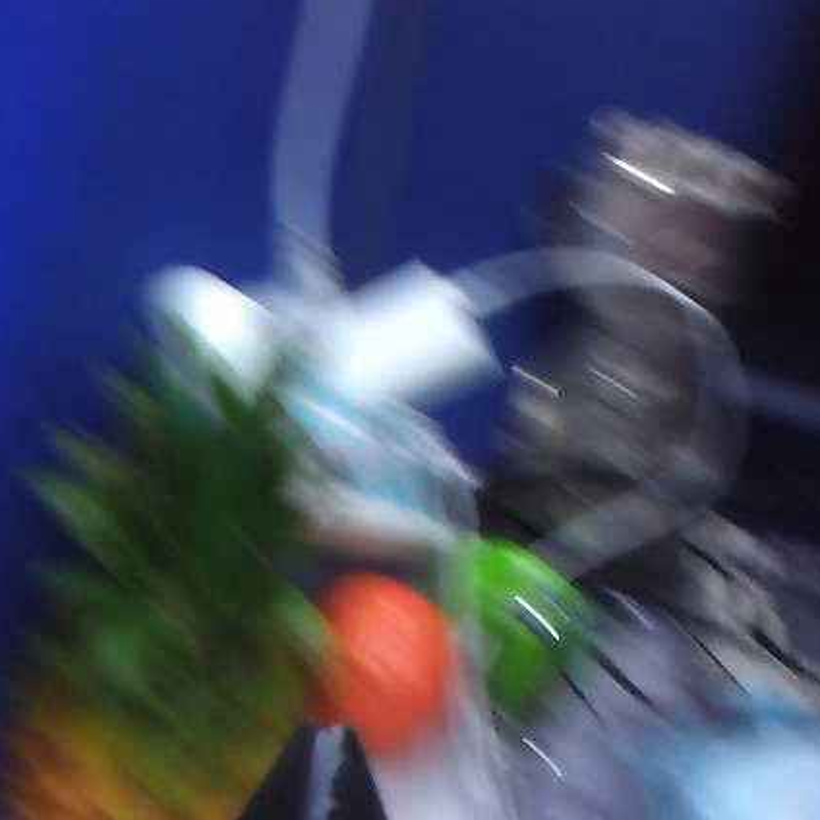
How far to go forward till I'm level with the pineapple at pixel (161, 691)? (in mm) 126 millimetres
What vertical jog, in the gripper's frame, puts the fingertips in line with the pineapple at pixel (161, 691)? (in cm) down: 13.3 centimetres
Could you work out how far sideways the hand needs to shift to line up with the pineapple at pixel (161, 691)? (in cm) left: 6.9 centimetres
